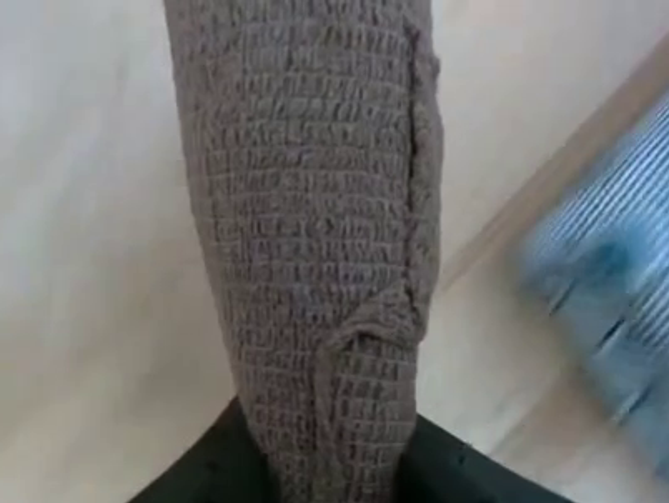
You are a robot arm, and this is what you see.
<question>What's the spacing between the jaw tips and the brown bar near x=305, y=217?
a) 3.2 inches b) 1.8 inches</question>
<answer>b)</answer>
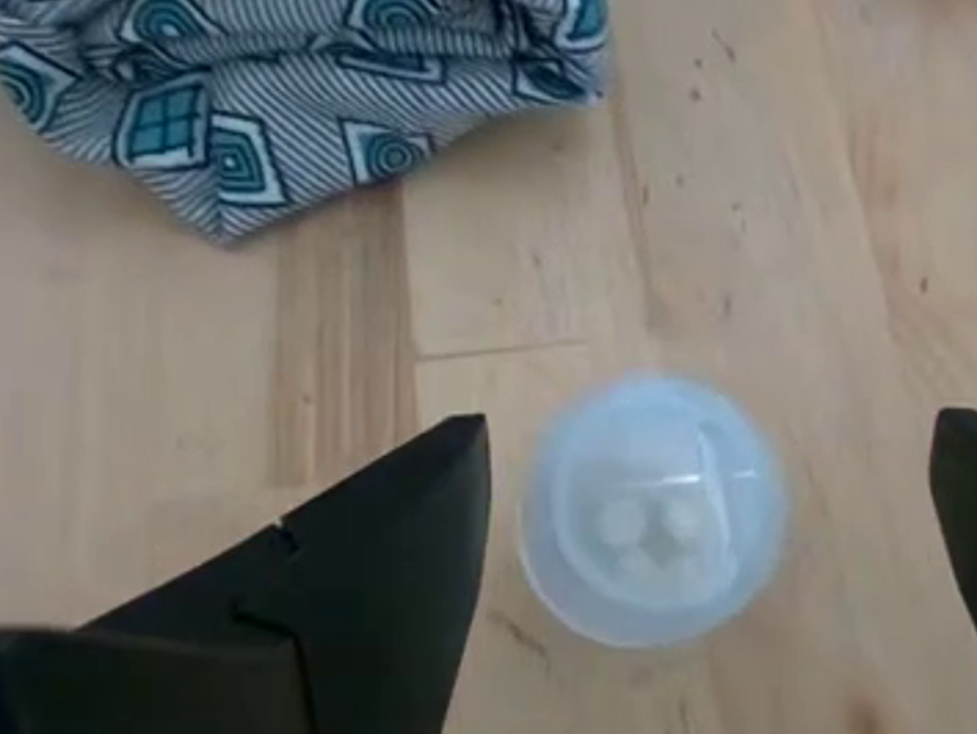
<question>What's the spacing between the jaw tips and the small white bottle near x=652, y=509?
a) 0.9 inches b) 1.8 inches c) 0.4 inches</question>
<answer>c)</answer>
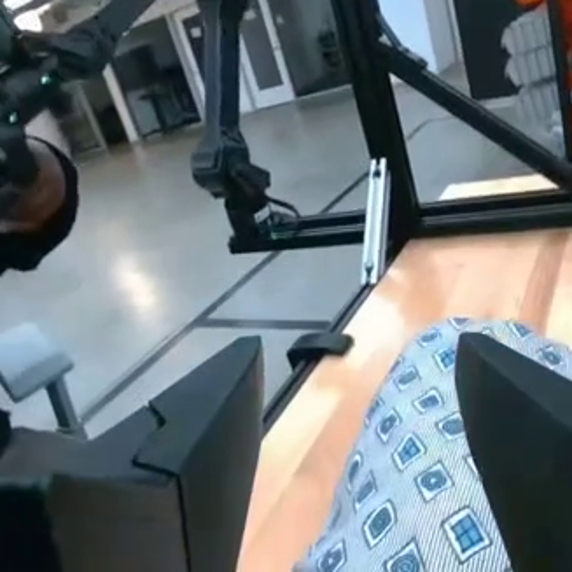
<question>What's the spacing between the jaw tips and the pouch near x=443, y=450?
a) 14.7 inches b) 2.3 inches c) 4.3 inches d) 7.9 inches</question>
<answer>d)</answer>
